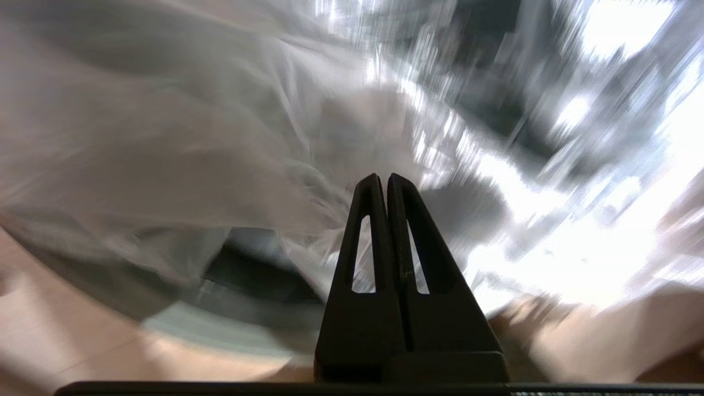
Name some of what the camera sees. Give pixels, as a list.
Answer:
- new bag [220,138]

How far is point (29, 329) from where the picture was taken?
1.553 ft

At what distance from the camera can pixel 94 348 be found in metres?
0.52

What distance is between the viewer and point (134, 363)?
0.56m

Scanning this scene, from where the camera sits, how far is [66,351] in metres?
0.51

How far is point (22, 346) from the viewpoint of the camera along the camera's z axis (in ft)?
1.59

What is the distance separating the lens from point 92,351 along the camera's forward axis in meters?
0.52
